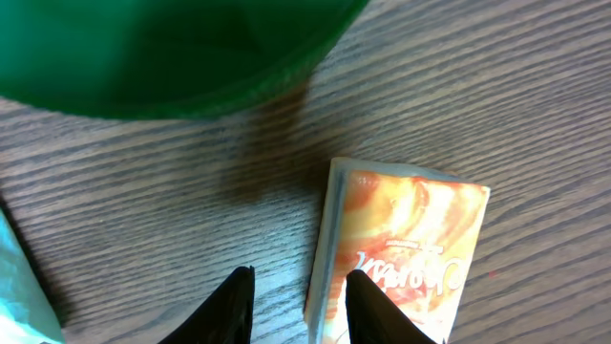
[request] I'm checking: the surface at 58,328 further than 9 cm from the camera? True or false?
[reply] True.
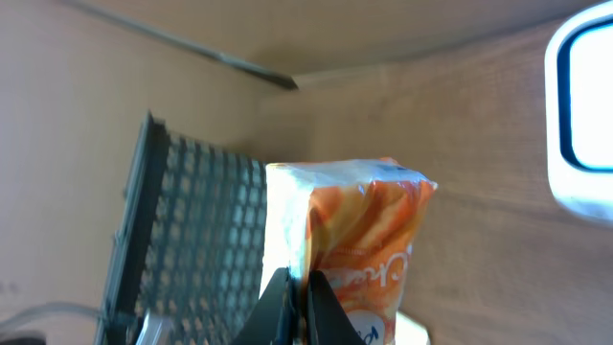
[request] I'm checking: the surface at 311,34 further than 20 cm from the camera? True or false?
[reply] True.
